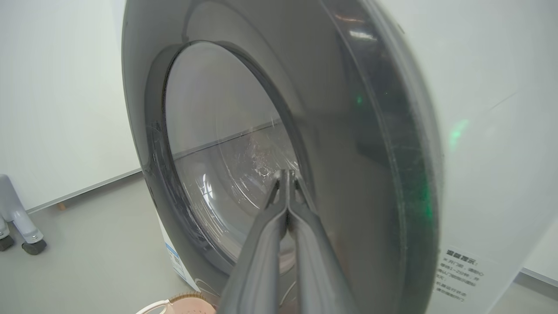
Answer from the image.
Input: how far is pixel (x=116, y=278) from pixel (x=84, y=235) in real life
Output: about 28.8 cm
Input: Is pixel (x=110, y=285) less than 140 cm from the camera?
Output: yes
Input: Need the camera-distance difference: pixel (x=84, y=235) minus pixel (x=183, y=300).
Output: about 33.8 cm
Input: Depth reading at pixel (x=461, y=110)?
Output: about 13.6 cm
Input: Checking: how far is pixel (x=461, y=110) from pixel (x=167, y=277)?
Output: about 75.0 cm
Input: how far away is pixel (x=130, y=193) from the camera in this shot
Output: about 101.2 cm
Input: Quick one: depth of pixel (x=116, y=278)?
Output: about 61.1 cm
Input: Give me the range from the camera to pixel (x=167, y=277).
Output: about 62.5 cm
